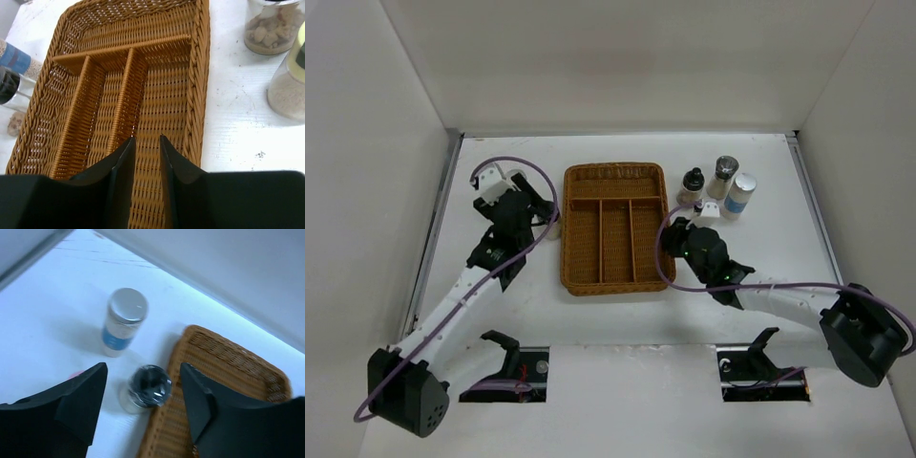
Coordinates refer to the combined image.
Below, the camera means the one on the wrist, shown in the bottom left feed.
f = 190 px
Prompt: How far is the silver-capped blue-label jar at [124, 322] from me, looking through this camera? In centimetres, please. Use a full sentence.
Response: Measured from the camera, the silver-capped blue-label jar at [124, 322] is 26.3 centimetres away.

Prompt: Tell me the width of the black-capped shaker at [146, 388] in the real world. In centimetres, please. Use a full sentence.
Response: The true width of the black-capped shaker at [146, 388] is 6.1 centimetres.

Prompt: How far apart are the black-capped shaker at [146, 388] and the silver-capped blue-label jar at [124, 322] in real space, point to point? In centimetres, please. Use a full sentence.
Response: The silver-capped blue-label jar at [124, 322] lies at a distance from the black-capped shaker at [146, 388] of about 10.0 centimetres.

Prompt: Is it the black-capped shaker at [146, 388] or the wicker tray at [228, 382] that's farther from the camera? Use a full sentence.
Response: Of the black-capped shaker at [146, 388] and the wicker tray at [228, 382], the camera is farther from the wicker tray.

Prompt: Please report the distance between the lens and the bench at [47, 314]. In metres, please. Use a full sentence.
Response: The bench at [47, 314] has a depth from the camera of 0.377 metres.

